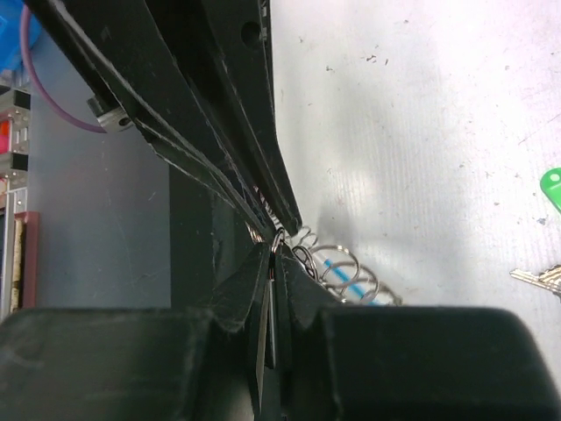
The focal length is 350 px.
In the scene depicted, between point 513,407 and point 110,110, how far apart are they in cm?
17.0

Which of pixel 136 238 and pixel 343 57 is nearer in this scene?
pixel 343 57

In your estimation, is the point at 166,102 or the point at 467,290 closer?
the point at 166,102

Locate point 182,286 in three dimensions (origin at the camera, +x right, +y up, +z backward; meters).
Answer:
(-0.117, -0.094, -0.419)

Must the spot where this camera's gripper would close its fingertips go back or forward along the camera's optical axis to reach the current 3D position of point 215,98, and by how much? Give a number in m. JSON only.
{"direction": "back", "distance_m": 0.029}

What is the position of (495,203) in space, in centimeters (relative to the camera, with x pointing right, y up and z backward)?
(16.9, 0.4, -26.7)

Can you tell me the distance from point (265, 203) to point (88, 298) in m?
0.481

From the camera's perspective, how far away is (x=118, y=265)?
1.580ft

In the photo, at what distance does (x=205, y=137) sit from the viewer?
0.396 ft

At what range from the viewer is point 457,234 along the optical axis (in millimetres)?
278

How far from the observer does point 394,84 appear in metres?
0.314

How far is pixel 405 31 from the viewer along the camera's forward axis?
31.3cm

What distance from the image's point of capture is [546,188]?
0.250 m

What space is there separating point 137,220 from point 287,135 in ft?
0.810

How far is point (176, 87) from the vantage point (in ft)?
0.361

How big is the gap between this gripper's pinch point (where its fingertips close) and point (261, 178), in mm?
34

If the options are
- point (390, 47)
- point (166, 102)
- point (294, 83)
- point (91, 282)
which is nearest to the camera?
point (166, 102)

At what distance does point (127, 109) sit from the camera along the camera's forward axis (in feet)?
0.476

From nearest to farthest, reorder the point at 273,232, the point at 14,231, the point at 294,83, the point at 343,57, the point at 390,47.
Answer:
1. the point at 273,232
2. the point at 390,47
3. the point at 343,57
4. the point at 294,83
5. the point at 14,231

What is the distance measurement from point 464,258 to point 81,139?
0.568m

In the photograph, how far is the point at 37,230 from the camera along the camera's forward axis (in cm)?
58.9

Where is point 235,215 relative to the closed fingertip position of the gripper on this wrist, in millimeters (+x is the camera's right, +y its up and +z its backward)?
(-46, 12, -240)

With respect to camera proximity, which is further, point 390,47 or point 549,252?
point 390,47

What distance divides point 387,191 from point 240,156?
0.210 metres

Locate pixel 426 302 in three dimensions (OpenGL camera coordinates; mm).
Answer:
(123, -77, -285)

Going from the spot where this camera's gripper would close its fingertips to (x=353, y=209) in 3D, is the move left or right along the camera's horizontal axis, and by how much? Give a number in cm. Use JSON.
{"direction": "right", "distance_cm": 7.3}

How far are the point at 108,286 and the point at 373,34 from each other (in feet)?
1.520
